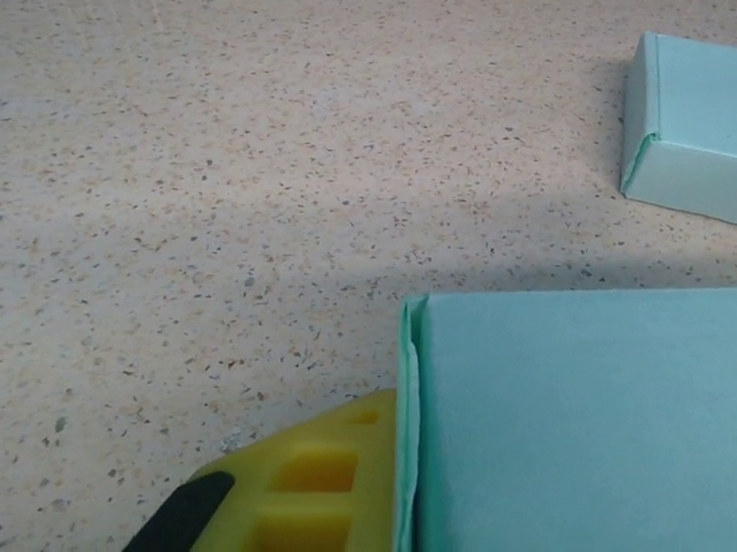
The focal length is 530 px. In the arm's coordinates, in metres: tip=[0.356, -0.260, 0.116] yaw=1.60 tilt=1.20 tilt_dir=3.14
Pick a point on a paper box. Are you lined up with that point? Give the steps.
Paper box: at (736, 133)
Spot straight below the gripper: (399, 543)
Offset right in the picture ≈ 0.155 m
Offset up in the picture ≈ 0.168 m
Picture right, in the arm's axes = (cos(yaw), sin(yaw)) = (cos(1.60), sin(1.60)) = (-0.029, 1.000)
Picture up, in the arm's axes = (-sin(yaw), cos(yaw)) = (-1.000, -0.029)
Move = offset right · picture right + offset up · picture up = 0.155 · (-0.029, 1.000) + 0.168 · (-1.000, -0.029) = (-0.172, 0.150) m
Target = tip + move = (0.356, -0.260) + (-0.172, 0.150) = (0.184, -0.110) m
Distance to move = √((-0.172)² + 0.150²) = 0.228 m
Lined up (within 0.02 m)? 0.228 ≥ 0.02, so no
